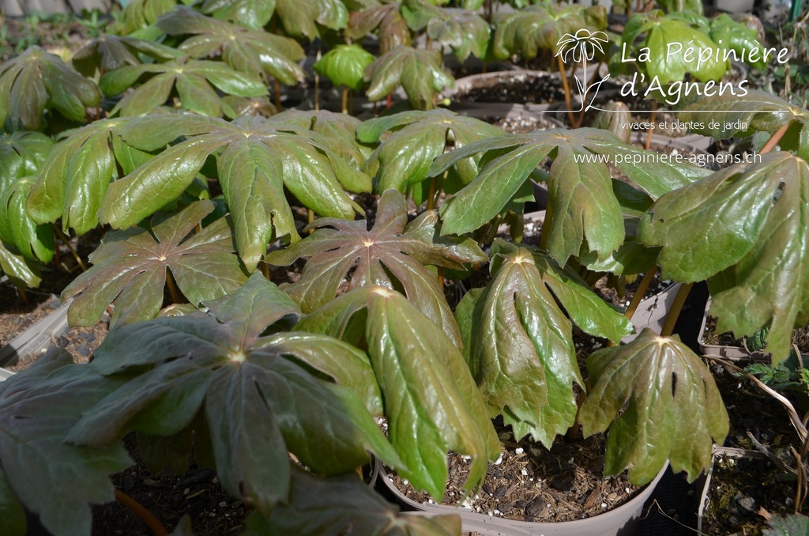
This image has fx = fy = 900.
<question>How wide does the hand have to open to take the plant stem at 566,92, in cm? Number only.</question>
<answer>0.5</answer>
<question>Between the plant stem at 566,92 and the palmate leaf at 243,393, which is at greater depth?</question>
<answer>plant stem</answer>
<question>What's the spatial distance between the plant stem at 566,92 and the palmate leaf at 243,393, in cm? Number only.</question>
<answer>61.1</answer>
